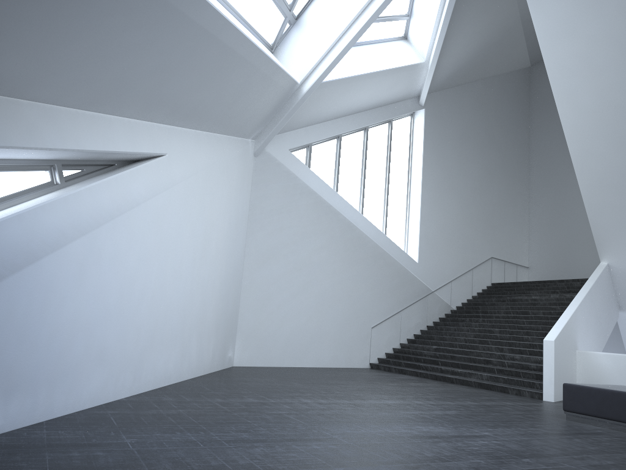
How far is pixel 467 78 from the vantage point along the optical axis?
72.3 feet

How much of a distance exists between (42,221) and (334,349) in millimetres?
12012

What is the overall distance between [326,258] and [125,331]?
963 cm

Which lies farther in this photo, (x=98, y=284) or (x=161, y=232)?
(x=161, y=232)

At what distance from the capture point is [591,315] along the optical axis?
46.7 ft

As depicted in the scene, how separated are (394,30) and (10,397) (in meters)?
15.1

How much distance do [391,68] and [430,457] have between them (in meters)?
13.2

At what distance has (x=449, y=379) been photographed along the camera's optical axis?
14027 millimetres

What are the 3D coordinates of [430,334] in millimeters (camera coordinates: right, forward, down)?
(4085, 18817, 3448)

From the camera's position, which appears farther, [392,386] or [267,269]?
[267,269]

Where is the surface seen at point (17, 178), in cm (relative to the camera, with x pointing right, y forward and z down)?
(-326, 598, -62)

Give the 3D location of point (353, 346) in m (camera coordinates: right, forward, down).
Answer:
(1.25, 16.87, 3.47)

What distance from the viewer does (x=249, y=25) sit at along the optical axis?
1091 centimetres

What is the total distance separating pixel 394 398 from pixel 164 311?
14.1ft

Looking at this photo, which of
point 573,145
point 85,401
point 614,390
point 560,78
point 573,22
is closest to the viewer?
point 85,401

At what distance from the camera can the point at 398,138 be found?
20.2 meters

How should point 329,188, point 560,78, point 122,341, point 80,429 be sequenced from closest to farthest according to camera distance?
point 80,429 < point 122,341 < point 560,78 < point 329,188

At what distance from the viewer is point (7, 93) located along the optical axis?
5085 mm

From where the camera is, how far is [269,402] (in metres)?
7.90

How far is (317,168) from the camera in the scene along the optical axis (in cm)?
1722

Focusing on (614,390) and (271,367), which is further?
(271,367)

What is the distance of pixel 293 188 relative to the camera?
615 inches

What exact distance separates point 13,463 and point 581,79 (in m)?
12.7
